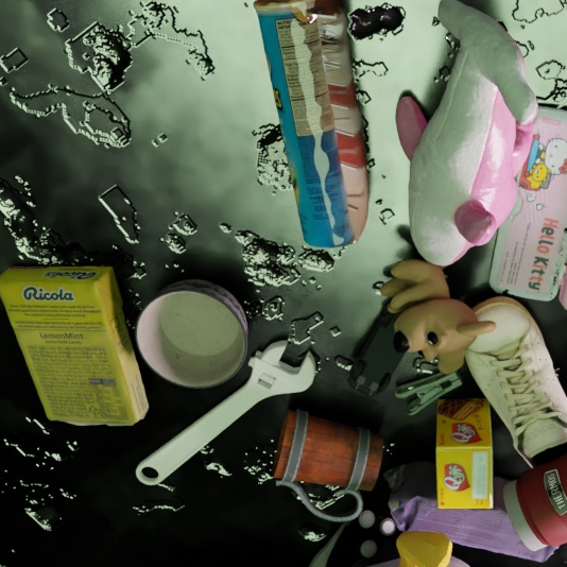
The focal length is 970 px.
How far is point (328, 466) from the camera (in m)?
1.07
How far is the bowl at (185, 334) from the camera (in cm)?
103.1
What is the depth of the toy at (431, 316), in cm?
99.4
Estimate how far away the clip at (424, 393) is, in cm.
109.2
